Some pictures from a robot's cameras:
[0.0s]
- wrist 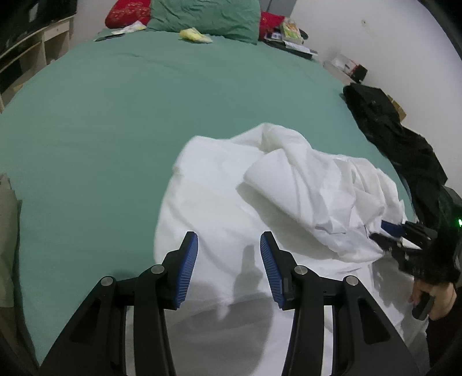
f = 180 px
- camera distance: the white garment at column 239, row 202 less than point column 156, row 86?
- yep
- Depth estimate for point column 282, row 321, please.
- 11.7 cm
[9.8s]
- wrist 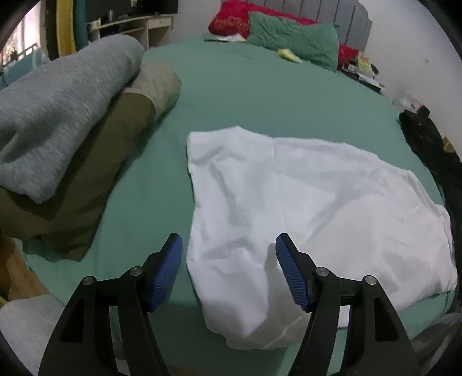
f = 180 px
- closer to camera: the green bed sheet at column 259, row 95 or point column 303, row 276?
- point column 303, row 276
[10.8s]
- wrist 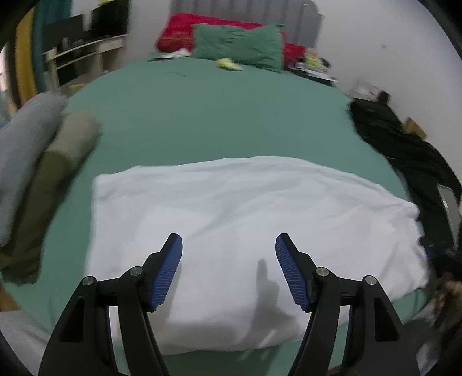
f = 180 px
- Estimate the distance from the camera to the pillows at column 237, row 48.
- 86.8 cm
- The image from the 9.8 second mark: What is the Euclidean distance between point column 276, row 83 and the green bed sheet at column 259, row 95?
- 11.9 cm
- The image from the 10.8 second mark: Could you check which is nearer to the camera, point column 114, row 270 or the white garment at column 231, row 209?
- point column 114, row 270
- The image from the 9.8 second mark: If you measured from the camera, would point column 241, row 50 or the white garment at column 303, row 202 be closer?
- the white garment at column 303, row 202
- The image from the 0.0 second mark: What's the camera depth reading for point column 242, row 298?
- 12.3 cm
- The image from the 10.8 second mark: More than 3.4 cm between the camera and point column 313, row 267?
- yep
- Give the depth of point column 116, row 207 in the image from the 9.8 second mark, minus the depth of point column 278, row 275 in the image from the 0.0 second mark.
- 8.5 cm
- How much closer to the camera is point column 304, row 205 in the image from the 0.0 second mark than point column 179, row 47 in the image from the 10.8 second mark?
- 84.5 cm
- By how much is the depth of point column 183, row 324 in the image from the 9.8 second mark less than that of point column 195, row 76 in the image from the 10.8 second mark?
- 48.3 cm
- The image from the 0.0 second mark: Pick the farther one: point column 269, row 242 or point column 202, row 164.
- point column 202, row 164
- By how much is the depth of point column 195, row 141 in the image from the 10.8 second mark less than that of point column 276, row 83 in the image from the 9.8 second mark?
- 9.1 cm
